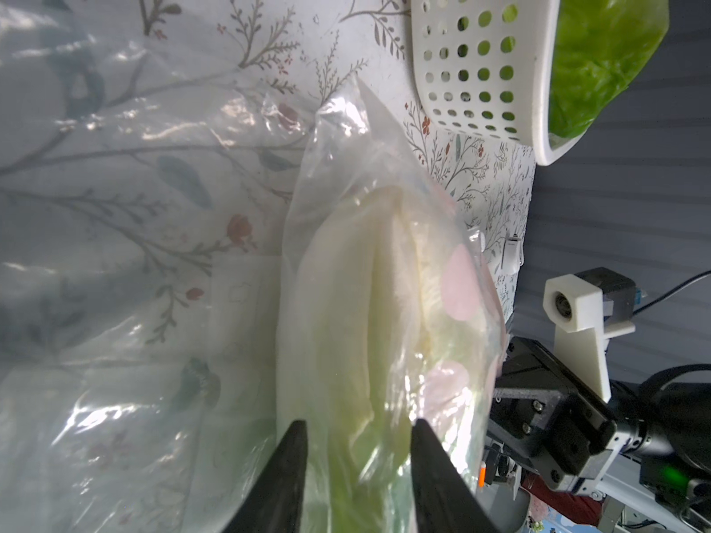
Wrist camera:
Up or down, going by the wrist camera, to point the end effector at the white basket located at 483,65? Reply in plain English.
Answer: Up, in the camera frame.
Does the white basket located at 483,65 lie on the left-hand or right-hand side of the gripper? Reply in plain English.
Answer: The answer is right.
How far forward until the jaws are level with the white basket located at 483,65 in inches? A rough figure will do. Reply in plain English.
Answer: 5 inches ahead.
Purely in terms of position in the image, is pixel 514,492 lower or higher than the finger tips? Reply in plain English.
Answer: In the image, pixel 514,492 appears lower than the finger tips.
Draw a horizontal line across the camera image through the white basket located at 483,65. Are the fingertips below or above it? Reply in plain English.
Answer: In the camera image, the fingertips are below the white basket located at 483,65.
